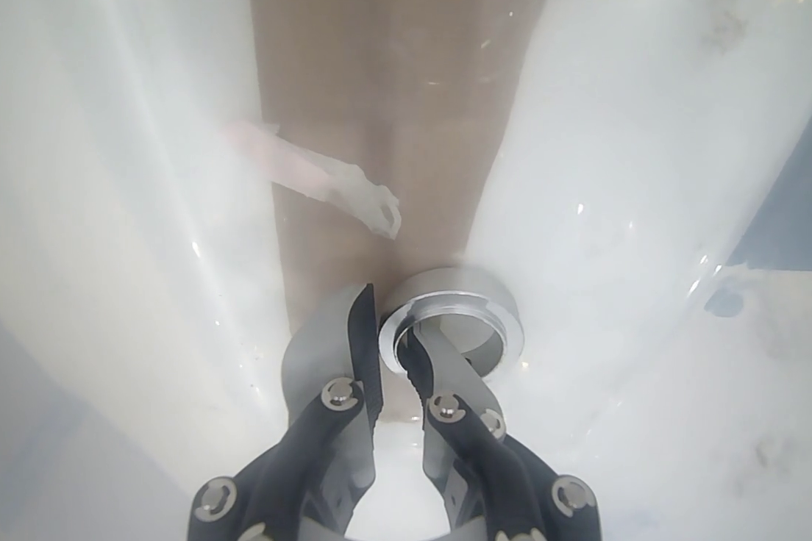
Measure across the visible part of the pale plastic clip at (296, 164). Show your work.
Actual size ≈ 5.4 cm
Opposite edges: (224, 128), (401, 217)
Apparent size = √((401 − 224)² + (217 − 128)²) = 198 px
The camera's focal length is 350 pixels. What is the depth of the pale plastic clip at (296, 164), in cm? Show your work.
Depth = focal length × actual size ÷ apparent size = 350 × 5.4 ÷ 198 = 9.5 cm
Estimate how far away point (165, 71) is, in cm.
8.4
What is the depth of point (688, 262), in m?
0.112
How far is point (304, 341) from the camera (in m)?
0.109
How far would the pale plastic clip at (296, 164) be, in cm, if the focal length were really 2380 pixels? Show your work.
Depth = focal length × actual size ÷ apparent size = 2380 × 5.4 ÷ 198 = 64.9 cm
